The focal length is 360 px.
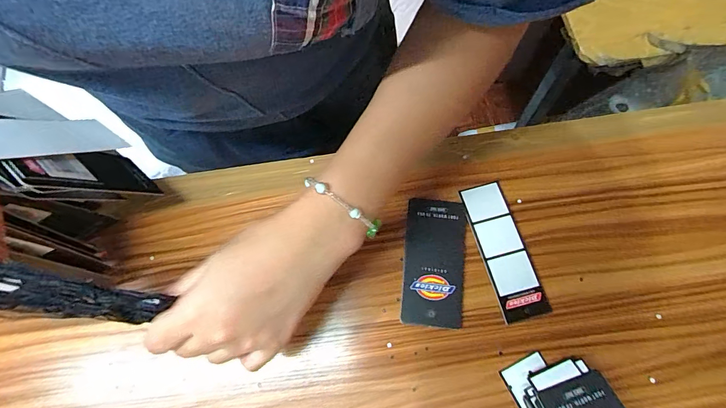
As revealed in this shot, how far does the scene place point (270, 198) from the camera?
348 mm

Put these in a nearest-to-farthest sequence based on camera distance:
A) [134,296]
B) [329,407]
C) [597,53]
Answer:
[134,296]
[329,407]
[597,53]

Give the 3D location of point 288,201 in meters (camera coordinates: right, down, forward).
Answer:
(-0.071, -0.002, 0.346)

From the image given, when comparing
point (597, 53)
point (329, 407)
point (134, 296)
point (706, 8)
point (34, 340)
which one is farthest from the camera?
point (706, 8)

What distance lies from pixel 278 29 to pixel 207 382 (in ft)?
0.910

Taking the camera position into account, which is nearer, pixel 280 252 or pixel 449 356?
pixel 280 252

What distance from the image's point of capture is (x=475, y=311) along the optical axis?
0.302 metres

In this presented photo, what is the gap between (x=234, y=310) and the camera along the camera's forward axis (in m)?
0.209

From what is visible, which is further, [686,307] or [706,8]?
[706,8]

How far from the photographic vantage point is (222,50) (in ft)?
0.629

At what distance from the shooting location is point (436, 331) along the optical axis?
0.299 metres

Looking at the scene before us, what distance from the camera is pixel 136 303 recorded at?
214mm

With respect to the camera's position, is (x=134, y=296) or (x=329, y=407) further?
(x=329, y=407)

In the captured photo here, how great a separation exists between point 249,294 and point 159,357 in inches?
6.44

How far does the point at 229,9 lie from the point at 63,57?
0.086m

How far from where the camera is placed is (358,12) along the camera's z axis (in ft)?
0.608

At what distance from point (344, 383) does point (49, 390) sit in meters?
0.252

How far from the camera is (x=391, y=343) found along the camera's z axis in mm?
300

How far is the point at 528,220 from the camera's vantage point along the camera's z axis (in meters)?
0.322

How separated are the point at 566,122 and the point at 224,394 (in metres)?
0.397

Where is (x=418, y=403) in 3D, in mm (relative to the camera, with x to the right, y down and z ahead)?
(43, 156, 284)

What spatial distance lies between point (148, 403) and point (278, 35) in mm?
305

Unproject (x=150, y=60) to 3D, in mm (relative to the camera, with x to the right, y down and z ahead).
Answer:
(-111, -75, 190)
